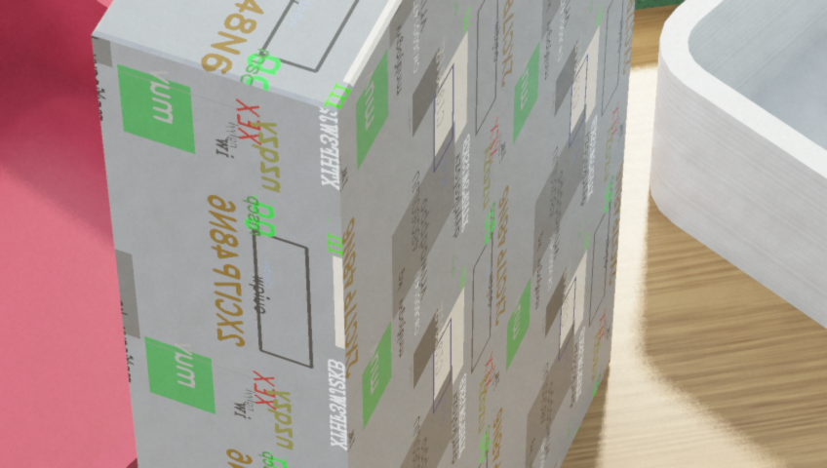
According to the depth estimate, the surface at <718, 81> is 1.027 metres from the camera.
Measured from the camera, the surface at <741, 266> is 1.063 metres away.
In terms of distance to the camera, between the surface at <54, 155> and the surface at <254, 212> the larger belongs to the surface at <54, 155>.
